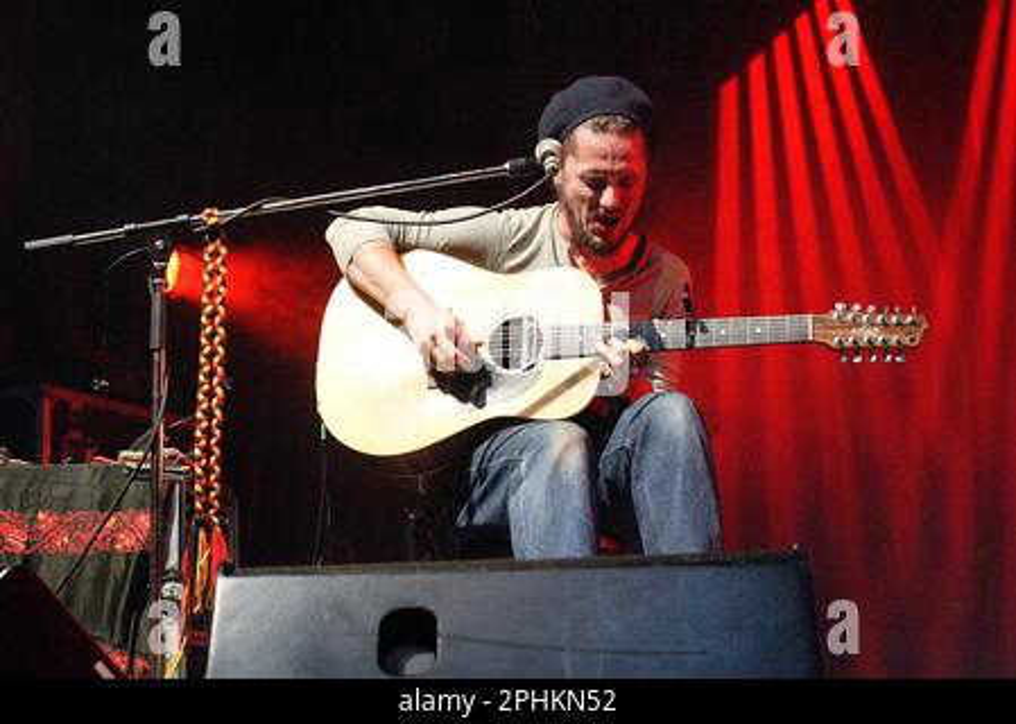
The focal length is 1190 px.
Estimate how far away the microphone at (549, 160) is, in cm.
233.4
